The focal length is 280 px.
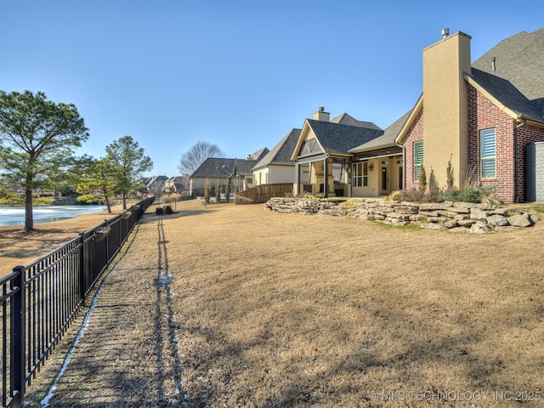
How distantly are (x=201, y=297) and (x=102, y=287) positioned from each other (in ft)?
6.63

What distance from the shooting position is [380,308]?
3.60m

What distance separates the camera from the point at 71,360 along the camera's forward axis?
9.14 ft

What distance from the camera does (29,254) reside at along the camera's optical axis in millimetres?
10852

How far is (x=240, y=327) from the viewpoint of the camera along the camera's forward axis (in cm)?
332

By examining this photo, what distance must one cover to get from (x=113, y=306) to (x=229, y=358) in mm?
2347

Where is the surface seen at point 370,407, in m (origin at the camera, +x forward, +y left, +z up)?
(2.10, -0.73, -1.51)

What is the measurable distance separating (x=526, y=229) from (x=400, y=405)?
269 inches

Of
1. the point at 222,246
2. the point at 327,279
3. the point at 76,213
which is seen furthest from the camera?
the point at 76,213

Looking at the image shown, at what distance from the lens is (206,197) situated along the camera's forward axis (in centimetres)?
2762

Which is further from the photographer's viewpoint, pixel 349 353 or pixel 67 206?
pixel 67 206

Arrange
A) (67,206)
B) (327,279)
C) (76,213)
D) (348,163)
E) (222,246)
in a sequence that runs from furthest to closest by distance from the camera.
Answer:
(67,206), (76,213), (348,163), (222,246), (327,279)

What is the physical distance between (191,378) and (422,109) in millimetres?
13182

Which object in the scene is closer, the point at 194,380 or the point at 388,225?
the point at 194,380

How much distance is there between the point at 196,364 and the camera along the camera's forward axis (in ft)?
8.79

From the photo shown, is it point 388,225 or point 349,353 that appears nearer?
point 349,353

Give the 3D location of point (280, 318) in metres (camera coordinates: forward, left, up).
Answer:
(3.50, -0.10, -1.42)

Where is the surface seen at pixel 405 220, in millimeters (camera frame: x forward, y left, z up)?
(9430, -4438, -553)

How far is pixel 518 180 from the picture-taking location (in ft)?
29.9

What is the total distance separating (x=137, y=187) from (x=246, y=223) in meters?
22.0

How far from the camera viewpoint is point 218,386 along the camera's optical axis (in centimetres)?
237

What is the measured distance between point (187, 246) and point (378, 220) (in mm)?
6916

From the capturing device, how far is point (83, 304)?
4250 millimetres
